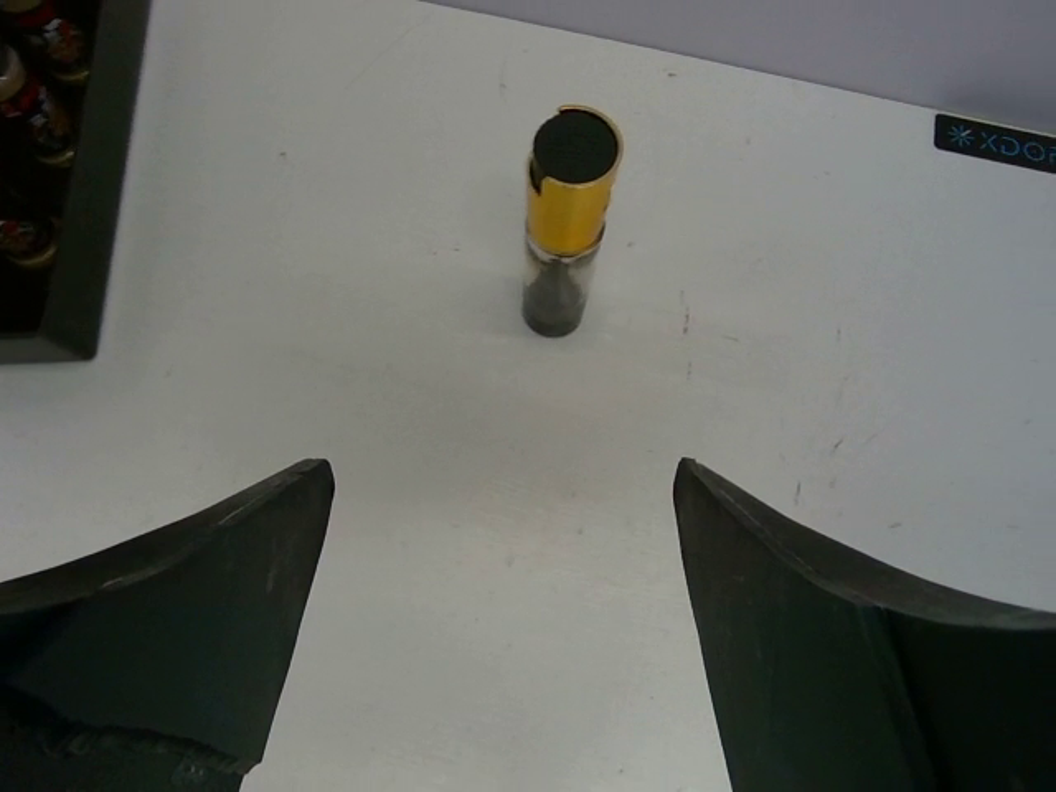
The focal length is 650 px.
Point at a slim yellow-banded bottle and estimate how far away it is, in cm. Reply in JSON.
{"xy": [578, 149], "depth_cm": 28.1}
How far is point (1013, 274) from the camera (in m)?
0.46
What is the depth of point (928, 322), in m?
0.45
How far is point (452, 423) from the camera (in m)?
0.42
